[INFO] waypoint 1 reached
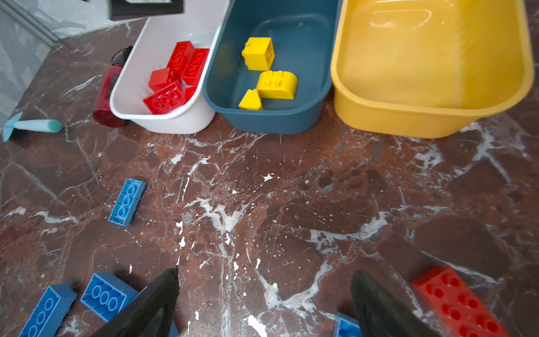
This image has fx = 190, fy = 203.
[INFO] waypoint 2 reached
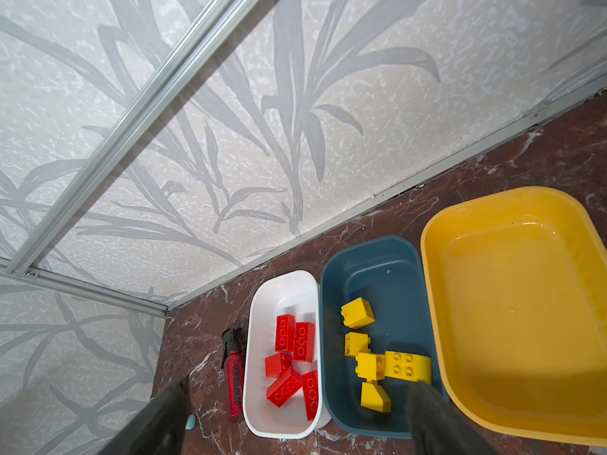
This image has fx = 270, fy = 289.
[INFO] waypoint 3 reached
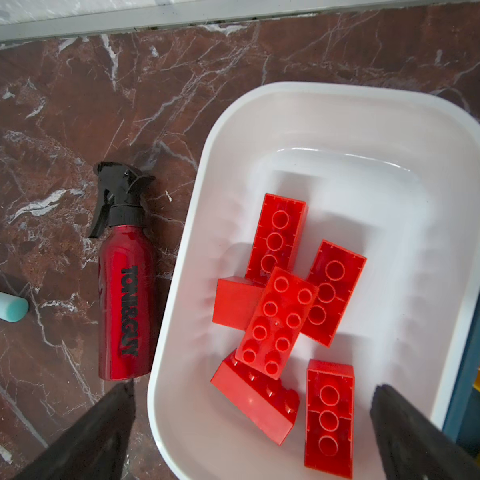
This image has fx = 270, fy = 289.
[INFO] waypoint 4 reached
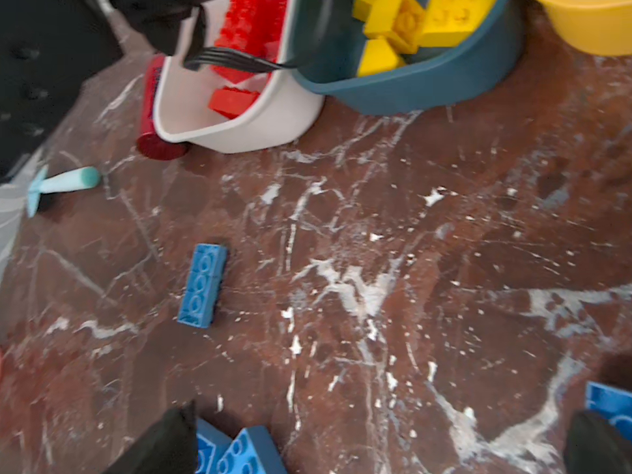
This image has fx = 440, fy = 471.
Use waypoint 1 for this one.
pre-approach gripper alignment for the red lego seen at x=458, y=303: Right 16.4 centimeters, down 7.6 centimeters
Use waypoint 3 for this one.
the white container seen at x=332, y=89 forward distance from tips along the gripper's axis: 11.3 centimeters
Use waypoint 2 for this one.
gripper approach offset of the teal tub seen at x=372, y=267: 33.8 centimeters
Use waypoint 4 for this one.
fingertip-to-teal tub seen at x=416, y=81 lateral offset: Right 2.7 centimeters
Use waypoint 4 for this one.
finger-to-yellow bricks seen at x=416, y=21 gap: 28.4 centimeters
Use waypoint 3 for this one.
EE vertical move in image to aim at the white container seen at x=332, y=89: Up
